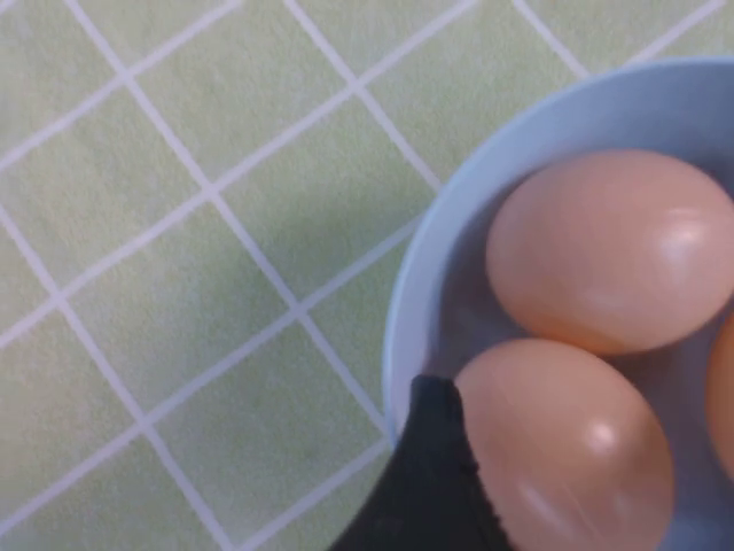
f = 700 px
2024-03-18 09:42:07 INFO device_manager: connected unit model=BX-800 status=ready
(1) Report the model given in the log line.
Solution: The model given in the log line is BX-800.
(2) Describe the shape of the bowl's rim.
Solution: The bowl's rim is curved and looks round.
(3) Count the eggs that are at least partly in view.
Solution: Three eggs.
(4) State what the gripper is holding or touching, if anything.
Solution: The dark gripper finger overlaps the bowl's rim and an egg in view, but it isn't clear that it is holding or touching either one.
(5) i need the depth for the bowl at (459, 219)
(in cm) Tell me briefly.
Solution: Close to 14.6 centimetres.
